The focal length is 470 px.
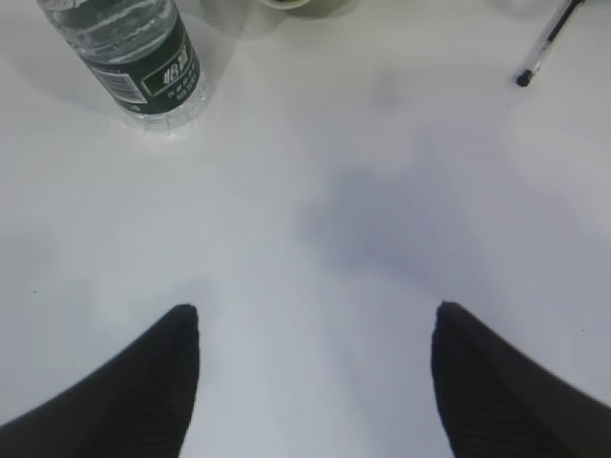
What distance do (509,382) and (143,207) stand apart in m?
0.263

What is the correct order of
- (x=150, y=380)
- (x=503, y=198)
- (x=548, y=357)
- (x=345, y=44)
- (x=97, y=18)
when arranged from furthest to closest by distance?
(x=345, y=44) → (x=503, y=198) → (x=548, y=357) → (x=97, y=18) → (x=150, y=380)

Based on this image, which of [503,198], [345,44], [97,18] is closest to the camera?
[97,18]

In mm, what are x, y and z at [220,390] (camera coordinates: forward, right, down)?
(270, -49, 101)

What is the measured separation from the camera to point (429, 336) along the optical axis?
10.87 inches

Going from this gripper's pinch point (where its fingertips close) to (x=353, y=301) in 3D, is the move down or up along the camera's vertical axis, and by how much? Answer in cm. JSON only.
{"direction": "down", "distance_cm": 2.1}

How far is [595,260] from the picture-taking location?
288mm

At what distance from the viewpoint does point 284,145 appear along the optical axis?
313mm

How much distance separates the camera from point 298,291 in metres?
0.285

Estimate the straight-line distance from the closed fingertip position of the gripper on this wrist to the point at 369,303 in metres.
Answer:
0.167

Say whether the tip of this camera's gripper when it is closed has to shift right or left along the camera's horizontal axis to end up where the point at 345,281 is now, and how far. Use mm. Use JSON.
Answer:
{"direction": "right", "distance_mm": 21}

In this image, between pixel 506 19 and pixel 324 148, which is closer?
pixel 324 148

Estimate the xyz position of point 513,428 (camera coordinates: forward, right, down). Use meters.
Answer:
(0.077, 0.034, 0.035)

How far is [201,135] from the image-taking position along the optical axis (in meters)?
0.316

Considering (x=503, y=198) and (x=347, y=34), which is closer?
(x=503, y=198)

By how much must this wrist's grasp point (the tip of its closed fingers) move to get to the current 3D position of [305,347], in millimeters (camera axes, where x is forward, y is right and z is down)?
(155, -3, 47)

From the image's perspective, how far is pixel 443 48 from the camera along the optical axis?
334 millimetres

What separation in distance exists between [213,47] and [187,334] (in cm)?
27.4

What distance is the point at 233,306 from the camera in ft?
0.928

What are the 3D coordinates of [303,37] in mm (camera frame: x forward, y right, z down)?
(338, -2, -126)

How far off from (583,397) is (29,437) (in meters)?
0.084

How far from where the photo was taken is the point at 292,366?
0.273 metres

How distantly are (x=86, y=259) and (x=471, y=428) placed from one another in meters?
0.261

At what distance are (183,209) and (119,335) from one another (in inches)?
3.31

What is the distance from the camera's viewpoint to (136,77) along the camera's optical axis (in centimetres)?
25.2

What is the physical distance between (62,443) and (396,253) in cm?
24.3
